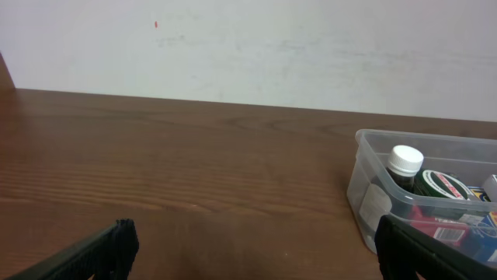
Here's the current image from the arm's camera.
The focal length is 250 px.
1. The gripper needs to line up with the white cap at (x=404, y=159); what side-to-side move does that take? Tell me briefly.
It comes to 15 centimeters to the right.
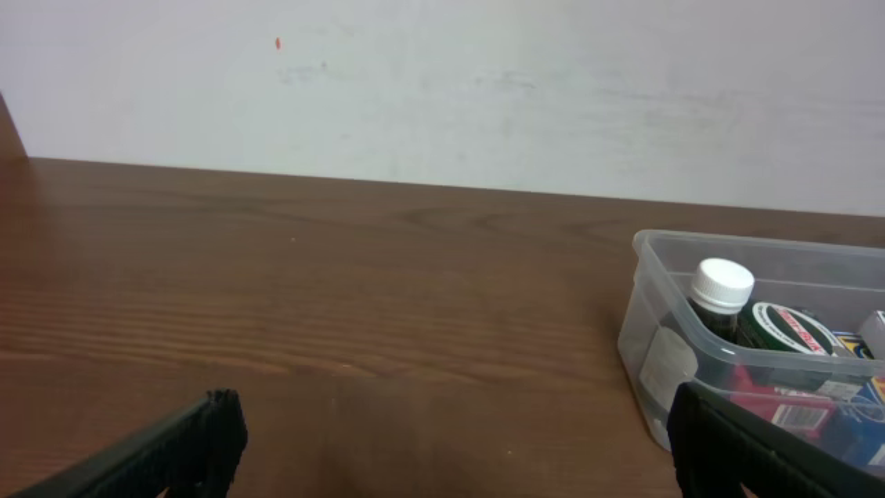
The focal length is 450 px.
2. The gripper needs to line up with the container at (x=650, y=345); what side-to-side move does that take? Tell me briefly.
It comes to 14 centimeters to the right.
